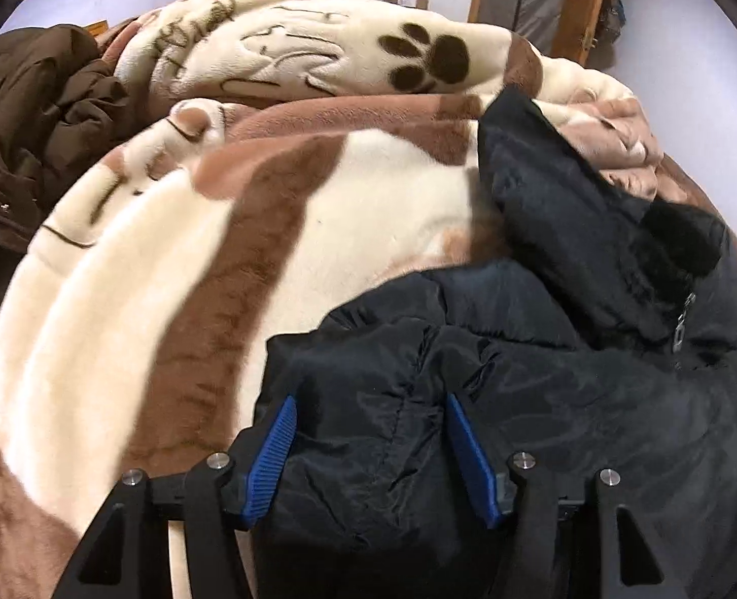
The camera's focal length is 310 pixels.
- Need the closer of point <592, 246> and point <217, 233> to the camera.
- Point <592, 246>.
- Can you tell how much farther the camera is from point <229, 231> than from point <586, 214> in millimeters? Roughly is fine.
- 51 millimeters.
- the camera and point <177, 429> more than 300 millimeters apart?
- No.
- What's the camera depth reading for point <119, 295> in millimeters? Roughly is fine.
- 159 millimeters.
- Give me the depth of point <539, 408>. I need it in millimeters. Roughly is fine.
- 119 millimeters.
